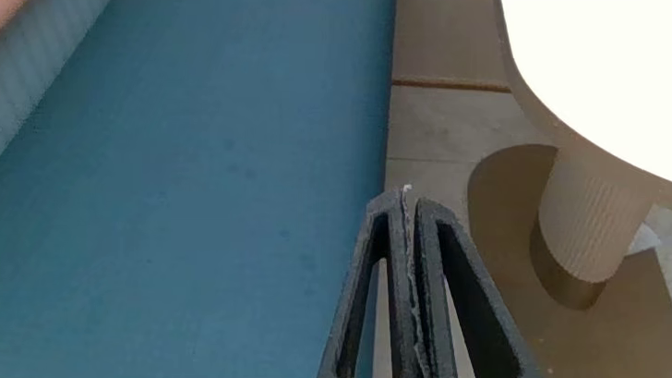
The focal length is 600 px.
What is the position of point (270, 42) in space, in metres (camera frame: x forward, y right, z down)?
(1.009, -0.105, -0.235)

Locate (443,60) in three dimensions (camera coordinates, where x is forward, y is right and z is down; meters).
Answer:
(1.782, 0.315, -0.369)

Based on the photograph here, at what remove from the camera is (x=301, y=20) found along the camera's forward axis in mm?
1058

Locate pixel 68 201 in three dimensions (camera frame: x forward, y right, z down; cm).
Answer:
(74.5, -32.3, 1.7)

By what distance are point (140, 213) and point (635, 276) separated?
1.055m

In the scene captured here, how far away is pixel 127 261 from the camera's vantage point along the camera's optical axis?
0.673 meters

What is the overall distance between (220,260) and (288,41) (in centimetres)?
46.9

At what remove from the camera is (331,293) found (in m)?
0.641

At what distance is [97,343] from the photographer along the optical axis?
597 millimetres

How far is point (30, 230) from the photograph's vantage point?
709mm

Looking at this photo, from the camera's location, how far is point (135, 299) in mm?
635

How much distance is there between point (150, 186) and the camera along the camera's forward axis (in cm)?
76.2

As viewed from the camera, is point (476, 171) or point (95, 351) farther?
point (476, 171)

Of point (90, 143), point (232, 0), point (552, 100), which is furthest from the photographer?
point (232, 0)

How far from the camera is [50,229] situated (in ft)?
2.333

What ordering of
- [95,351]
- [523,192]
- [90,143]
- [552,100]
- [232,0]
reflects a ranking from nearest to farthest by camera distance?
[552,100]
[95,351]
[90,143]
[232,0]
[523,192]

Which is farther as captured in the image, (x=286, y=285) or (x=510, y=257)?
(x=510, y=257)

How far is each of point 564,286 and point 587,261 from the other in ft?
0.315

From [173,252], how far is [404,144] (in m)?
1.028

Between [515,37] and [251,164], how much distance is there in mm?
422

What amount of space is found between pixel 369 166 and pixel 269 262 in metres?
0.208

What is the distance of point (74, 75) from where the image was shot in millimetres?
954
